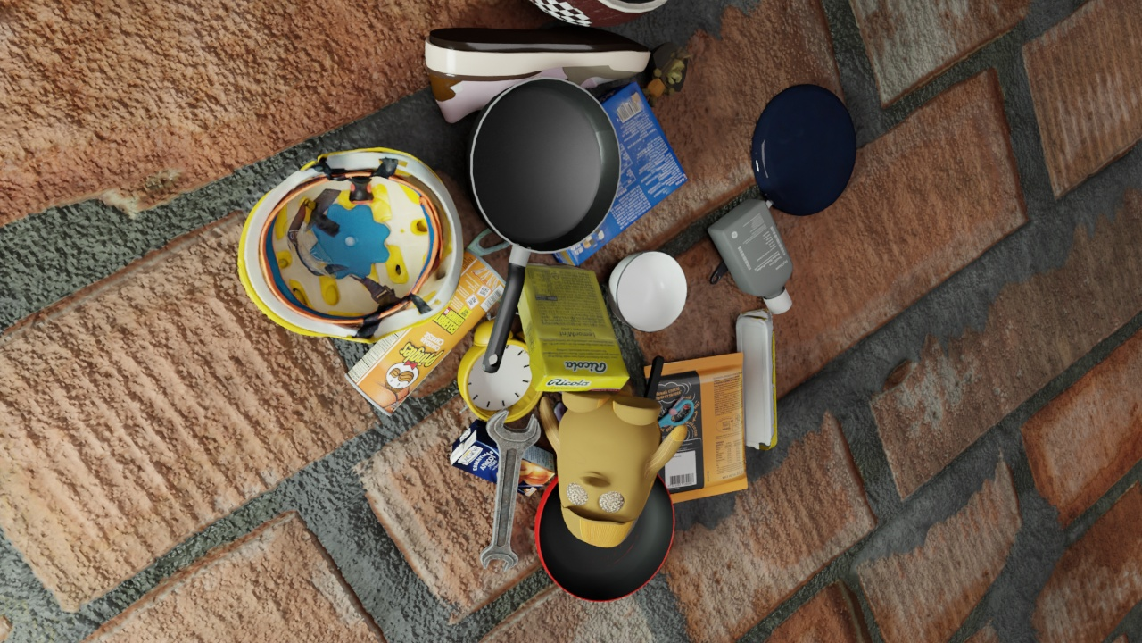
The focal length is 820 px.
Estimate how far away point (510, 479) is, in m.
1.080
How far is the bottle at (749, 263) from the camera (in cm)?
122.3
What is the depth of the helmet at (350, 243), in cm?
93.9
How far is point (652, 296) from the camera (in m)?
1.115
